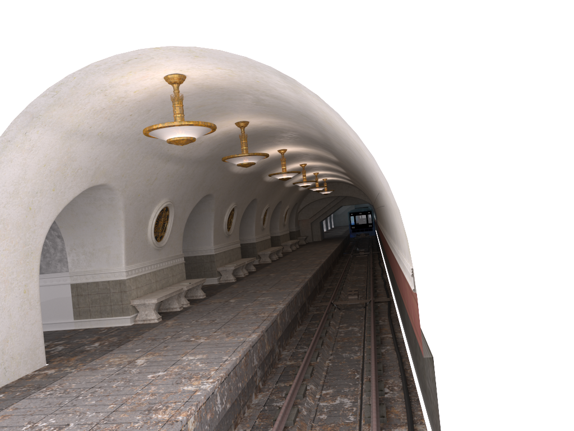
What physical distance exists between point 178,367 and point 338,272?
18.2 meters

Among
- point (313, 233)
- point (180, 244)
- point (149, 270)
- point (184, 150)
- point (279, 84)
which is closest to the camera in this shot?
point (279, 84)

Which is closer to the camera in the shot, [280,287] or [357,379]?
[357,379]

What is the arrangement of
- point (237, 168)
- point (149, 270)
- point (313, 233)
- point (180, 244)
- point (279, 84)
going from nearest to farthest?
1. point (279, 84)
2. point (149, 270)
3. point (180, 244)
4. point (237, 168)
5. point (313, 233)

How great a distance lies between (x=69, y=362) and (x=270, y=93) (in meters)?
5.19

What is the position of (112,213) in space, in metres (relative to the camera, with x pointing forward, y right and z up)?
(10.15, -3.56, 0.04)

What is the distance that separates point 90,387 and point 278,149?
32.6 ft

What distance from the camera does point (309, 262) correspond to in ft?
67.4

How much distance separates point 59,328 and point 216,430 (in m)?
5.96

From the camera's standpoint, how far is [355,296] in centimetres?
1666

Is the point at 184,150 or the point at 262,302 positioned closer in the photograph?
the point at 184,150

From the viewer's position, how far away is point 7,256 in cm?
706

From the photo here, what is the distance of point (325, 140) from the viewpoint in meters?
10.9

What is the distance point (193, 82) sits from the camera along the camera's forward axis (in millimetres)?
7271

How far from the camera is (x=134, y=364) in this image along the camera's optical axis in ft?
23.9

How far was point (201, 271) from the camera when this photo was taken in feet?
54.0

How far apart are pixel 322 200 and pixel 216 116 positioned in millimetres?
25990

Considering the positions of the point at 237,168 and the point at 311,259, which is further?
the point at 311,259

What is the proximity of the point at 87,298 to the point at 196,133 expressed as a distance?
5.68 m

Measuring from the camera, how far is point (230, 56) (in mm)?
5748

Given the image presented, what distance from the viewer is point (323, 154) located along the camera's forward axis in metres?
15.4

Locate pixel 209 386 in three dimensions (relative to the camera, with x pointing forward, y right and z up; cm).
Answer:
(593, -92, -204)

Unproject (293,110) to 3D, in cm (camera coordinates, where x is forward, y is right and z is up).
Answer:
(836, 11, 176)
